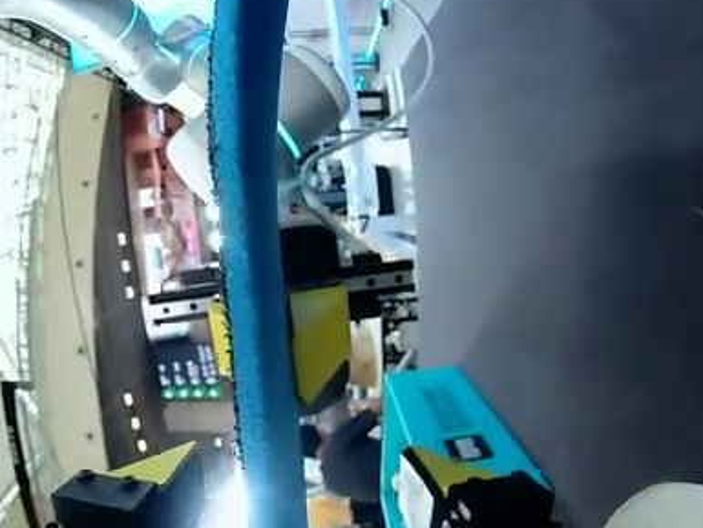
Seen from the camera, the spot at (570, 415) lies at a depth of 32 cm.
Seen from the camera, the spot at (311, 73) lies at a depth of 32 cm.
Seen from the camera, the spot at (362, 185) lies at a depth of 232 cm.
Seen from the camera, the spot at (30, 468) lies at a depth of 375 cm.
Seen from the camera, the spot at (64, 273) lies at a depth of 483 cm.
Seen from the camera, the spot at (318, 265) lies at a depth of 19 cm.
From the lens, the spot at (114, 269) is about 574 cm away.
